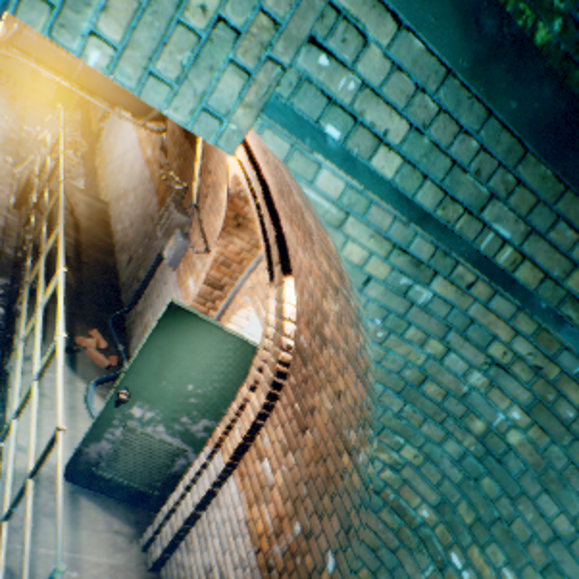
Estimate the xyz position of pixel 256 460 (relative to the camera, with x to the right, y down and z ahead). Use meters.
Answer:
(-0.25, 1.38, 4.82)

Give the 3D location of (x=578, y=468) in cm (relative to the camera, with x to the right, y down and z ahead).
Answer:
(135, 83, 264)

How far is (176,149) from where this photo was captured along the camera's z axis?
33.3ft

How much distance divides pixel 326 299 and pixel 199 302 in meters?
3.27

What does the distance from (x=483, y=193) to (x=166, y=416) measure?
3844 millimetres

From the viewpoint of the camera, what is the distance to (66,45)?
2.03 m

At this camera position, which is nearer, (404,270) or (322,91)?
(322,91)

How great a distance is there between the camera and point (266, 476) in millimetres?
4616

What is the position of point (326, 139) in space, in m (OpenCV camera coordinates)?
(0.15, -0.54, 2.45)

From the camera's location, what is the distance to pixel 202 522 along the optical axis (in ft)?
16.9

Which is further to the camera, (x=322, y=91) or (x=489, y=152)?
(x=489, y=152)

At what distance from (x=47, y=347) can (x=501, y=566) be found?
6.20 m

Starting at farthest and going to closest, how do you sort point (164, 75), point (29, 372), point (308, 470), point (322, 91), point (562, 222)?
point (29, 372), point (308, 470), point (562, 222), point (322, 91), point (164, 75)

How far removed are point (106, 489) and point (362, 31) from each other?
4960 millimetres

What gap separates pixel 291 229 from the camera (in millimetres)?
4342

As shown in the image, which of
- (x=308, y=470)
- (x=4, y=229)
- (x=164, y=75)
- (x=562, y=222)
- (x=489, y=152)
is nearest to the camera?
(x=164, y=75)

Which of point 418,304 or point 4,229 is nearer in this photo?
point 418,304

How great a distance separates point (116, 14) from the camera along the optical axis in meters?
2.03

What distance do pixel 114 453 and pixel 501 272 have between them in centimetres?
416

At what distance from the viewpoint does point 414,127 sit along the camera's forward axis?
8.34 ft

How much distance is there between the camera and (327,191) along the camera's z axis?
258 centimetres

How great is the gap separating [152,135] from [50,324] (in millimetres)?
5035

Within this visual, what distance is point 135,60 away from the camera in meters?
2.09
